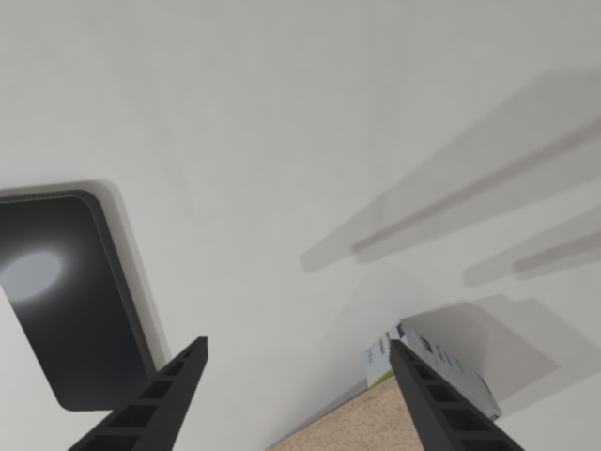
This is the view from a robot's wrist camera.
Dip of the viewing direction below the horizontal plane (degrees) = 68
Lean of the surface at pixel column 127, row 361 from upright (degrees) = 90
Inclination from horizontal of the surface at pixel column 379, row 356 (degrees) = 90
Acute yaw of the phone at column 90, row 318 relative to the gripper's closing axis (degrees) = 82
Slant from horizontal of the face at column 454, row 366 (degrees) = 90
